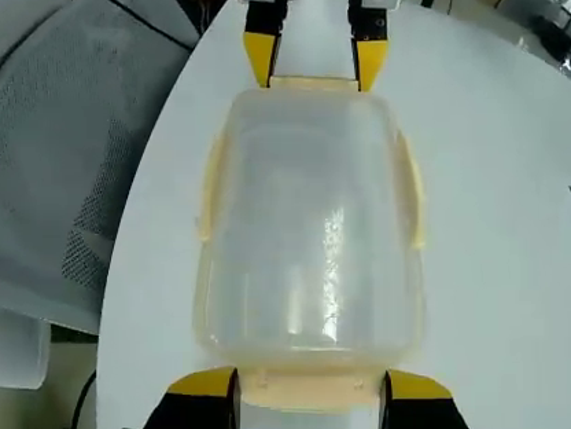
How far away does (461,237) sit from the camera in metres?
0.242

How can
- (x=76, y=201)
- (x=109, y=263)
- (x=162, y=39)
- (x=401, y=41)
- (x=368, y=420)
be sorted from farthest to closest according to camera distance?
(x=401, y=41) → (x=162, y=39) → (x=109, y=263) → (x=76, y=201) → (x=368, y=420)

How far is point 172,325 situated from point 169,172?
0.464ft

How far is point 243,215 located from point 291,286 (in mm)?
59

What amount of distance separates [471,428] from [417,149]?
28.7 cm

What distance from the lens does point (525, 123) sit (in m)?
0.335

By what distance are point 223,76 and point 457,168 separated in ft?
0.982

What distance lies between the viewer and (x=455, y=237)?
24.2cm

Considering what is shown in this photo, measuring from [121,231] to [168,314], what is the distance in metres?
0.089

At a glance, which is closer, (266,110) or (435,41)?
(266,110)

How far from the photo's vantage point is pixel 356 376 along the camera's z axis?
10.6 cm

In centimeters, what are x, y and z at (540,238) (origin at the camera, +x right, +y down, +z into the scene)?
(30.0, 2.4, 24.4)

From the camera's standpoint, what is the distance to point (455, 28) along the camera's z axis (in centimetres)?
46.6

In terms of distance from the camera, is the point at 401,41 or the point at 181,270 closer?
the point at 181,270

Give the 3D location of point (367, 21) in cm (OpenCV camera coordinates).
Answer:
(4.9, -12.4, 14.9)

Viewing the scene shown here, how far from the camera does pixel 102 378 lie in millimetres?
177

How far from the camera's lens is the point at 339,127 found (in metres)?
0.212

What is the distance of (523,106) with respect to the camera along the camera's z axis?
1.171 feet

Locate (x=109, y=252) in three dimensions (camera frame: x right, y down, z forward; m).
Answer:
(-0.172, 0.034, 0.243)

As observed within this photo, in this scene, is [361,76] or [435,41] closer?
[361,76]

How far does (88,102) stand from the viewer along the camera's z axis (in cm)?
23.8

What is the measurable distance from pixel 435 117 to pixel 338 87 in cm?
20.1

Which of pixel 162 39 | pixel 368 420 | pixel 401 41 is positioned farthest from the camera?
pixel 401 41
